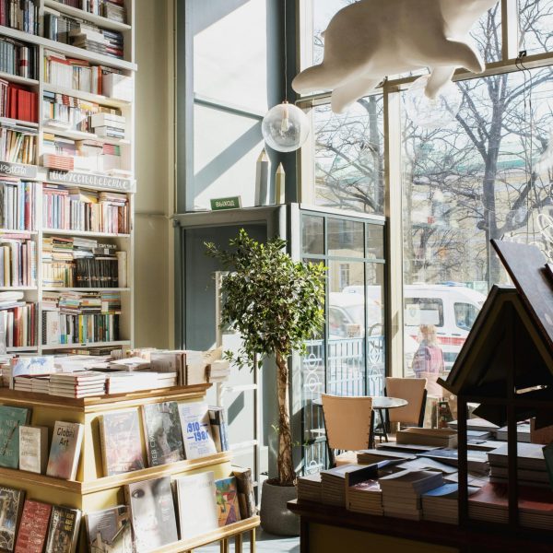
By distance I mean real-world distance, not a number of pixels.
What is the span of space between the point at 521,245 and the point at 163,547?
2.33 meters

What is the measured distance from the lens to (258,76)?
7680 mm

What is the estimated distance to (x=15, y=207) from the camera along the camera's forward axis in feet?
18.3

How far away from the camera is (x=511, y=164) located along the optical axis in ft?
21.7

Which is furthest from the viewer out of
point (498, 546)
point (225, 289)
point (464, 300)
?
point (464, 300)

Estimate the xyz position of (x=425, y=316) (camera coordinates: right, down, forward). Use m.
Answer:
(1.41, 0.38, 7.11)

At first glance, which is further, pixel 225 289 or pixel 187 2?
pixel 187 2

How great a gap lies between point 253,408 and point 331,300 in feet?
4.05

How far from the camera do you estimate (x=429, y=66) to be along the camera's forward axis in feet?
7.64

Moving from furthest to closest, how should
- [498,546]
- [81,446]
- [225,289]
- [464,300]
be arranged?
1. [464,300]
2. [225,289]
3. [81,446]
4. [498,546]

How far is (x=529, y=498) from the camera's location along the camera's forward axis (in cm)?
219

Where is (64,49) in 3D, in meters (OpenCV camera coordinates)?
(-1.67, -1.78, 5.89)

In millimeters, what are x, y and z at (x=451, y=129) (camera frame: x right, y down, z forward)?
(1614, -1358, 6941)

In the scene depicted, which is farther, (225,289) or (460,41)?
(225,289)

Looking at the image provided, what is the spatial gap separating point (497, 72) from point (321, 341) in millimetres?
2818

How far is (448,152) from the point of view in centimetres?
698

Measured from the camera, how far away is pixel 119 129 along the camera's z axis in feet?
20.8

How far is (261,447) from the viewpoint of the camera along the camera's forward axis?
22.4 feet

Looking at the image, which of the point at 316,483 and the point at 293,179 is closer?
the point at 316,483

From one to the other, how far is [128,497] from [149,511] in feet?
0.48

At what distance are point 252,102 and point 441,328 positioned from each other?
2.93 m

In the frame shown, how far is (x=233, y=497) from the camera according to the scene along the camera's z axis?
4016mm

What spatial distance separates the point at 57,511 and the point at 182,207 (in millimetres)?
3896
